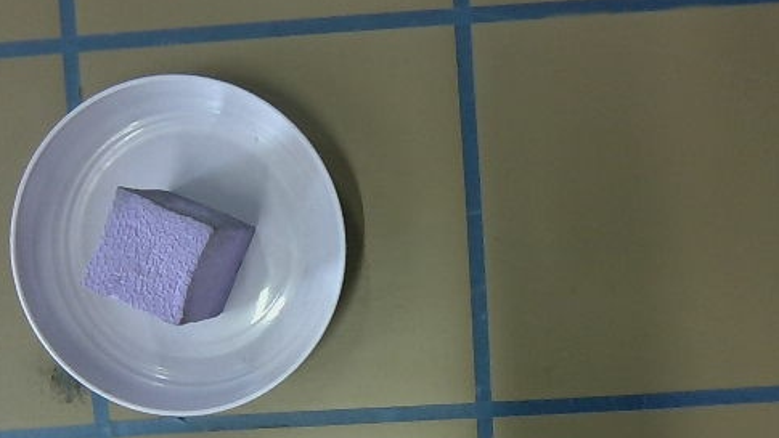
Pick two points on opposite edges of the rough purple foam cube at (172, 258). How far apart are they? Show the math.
Real span ≈ 7.8 cm
Edges: (105, 232), (234, 282)
Span in the image = √((234 - 105)² + (282 - 232)²) = 138 px
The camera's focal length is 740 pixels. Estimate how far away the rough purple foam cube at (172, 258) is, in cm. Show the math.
Distance from the camera = focal length × real span / span in the image = 740 × 7.8 / 138 = 41.8 cm
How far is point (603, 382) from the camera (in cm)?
45.0
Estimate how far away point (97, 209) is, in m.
0.449
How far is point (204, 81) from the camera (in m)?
0.424
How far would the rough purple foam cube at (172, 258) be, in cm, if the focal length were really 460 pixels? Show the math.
Distance from the camera = focal length × real span / span in the image = 460 × 7.8 / 138 = 26.0 cm
